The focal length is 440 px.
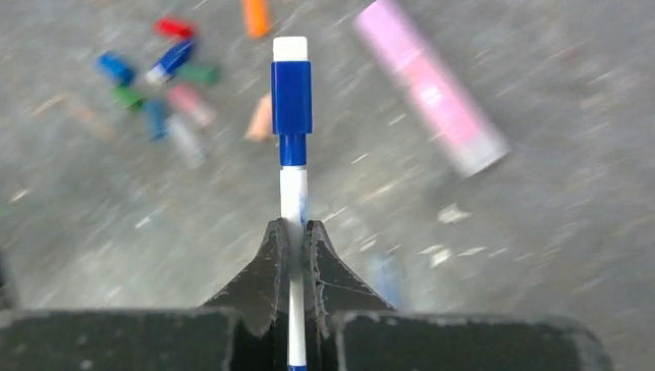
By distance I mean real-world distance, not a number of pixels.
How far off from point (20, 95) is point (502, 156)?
16.88 inches

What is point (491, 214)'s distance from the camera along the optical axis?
0.798 ft

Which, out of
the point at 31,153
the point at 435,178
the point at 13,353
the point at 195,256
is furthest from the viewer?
the point at 31,153

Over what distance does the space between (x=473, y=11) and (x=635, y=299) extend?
17.2 cm

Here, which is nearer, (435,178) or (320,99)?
(435,178)

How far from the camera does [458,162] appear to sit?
251 mm

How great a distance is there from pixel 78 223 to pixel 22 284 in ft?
0.28

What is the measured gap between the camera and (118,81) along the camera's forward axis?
13.64 inches

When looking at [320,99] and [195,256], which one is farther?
[195,256]

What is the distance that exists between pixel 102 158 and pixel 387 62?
9.77 inches

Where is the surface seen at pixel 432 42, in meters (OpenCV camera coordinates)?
(0.062, -0.085, 0.265)

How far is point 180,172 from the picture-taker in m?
0.32

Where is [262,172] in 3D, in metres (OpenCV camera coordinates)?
(-0.045, -0.009, 0.298)

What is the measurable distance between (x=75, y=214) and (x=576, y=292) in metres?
0.36

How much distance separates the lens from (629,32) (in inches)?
9.00

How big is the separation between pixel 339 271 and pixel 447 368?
0.07 meters

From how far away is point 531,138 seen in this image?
9.44 inches

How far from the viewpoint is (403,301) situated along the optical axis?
0.26m

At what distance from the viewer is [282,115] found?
0.454 feet

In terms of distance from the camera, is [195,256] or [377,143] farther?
[195,256]

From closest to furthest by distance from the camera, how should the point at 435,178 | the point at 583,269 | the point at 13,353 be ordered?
the point at 13,353 → the point at 583,269 → the point at 435,178

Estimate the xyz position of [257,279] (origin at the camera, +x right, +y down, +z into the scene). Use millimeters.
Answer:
(-15, 20, 92)

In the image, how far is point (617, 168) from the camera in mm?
225
